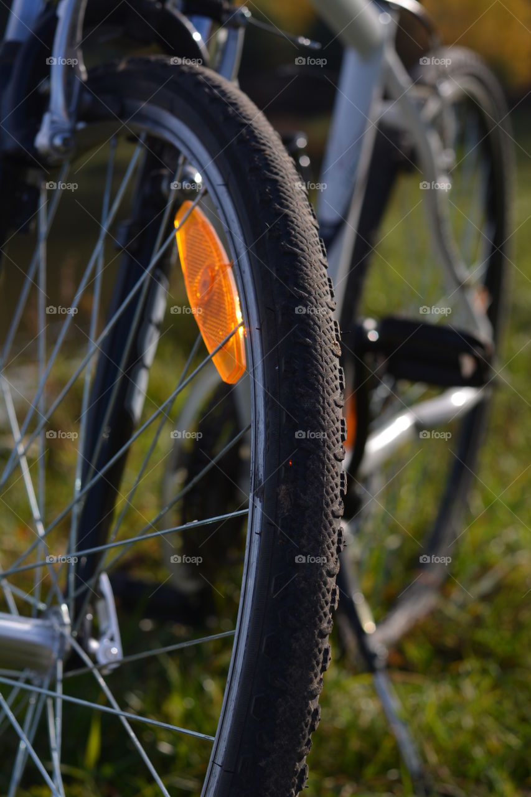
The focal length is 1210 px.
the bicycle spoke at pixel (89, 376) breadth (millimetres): 2
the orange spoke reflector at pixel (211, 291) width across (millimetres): 28
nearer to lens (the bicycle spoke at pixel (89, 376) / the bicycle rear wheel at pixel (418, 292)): bicycle spoke
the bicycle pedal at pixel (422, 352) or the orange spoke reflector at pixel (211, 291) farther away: bicycle pedal
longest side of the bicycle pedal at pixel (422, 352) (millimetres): 123
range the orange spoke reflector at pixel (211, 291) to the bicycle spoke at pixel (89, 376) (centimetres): 12.6
